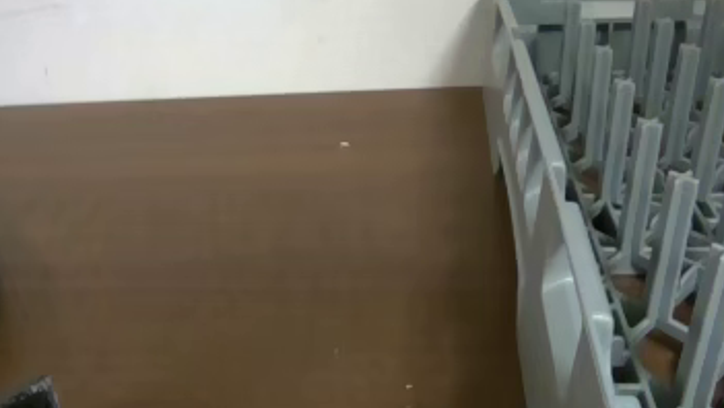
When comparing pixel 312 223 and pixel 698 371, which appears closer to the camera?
pixel 698 371

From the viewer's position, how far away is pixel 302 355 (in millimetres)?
339

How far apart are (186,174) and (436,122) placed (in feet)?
0.66

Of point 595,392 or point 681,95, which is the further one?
point 681,95

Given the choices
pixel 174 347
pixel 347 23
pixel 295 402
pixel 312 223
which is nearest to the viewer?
pixel 295 402

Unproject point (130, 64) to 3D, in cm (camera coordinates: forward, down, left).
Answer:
(61.6, -12.9, 21.3)

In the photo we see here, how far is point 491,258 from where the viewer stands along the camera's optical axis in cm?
39.1

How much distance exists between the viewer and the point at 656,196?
0.37 meters

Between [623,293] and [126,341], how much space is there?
0.862 feet

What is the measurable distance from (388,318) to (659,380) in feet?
0.44

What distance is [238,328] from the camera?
0.36 metres

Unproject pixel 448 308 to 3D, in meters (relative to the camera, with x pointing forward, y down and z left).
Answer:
(0.359, 0.055, -0.046)

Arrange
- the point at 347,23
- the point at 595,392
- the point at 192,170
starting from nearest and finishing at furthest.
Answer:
the point at 595,392 < the point at 192,170 < the point at 347,23

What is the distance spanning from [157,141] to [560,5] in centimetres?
34.5

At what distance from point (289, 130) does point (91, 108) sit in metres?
0.21

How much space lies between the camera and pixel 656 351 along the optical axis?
319mm

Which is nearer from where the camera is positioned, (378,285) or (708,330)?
(708,330)

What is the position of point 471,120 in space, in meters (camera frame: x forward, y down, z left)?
(0.545, -0.069, -0.090)

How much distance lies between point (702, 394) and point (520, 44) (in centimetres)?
21.4

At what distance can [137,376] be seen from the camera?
33.8 centimetres

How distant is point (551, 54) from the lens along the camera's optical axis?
0.52 metres

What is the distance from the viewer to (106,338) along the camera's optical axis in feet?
1.19

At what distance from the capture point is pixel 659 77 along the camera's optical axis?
1.748ft
